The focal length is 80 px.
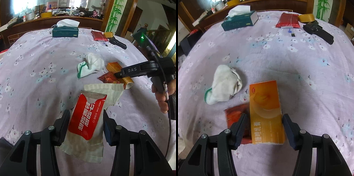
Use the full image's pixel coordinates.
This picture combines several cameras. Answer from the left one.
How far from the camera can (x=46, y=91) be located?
0.635ft

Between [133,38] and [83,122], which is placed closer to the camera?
[83,122]

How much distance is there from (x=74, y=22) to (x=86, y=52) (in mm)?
224

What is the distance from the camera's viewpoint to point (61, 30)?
0.352 meters

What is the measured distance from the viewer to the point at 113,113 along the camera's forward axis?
196 mm

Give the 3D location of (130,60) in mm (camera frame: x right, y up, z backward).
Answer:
(220, 142, -373)

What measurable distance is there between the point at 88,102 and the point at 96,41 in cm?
42.7

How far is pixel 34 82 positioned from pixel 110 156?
271 mm

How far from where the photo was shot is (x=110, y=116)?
0.622 ft

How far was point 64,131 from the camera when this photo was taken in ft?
0.260

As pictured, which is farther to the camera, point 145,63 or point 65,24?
point 65,24

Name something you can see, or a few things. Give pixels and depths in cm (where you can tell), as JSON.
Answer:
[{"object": "cluttered wooden sideboard", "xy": [58, 17]}, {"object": "purple flowered tablecloth", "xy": [31, 75], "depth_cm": 21.1}]

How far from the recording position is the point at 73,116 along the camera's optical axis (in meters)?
0.102

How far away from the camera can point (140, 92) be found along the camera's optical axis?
0.256 metres

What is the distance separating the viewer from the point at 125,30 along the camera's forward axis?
0.720 meters

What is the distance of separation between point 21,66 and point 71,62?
0.619 feet

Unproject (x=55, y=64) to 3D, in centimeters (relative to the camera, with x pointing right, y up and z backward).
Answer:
(-10.7, 7.8, -25.4)

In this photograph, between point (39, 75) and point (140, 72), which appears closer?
point (140, 72)
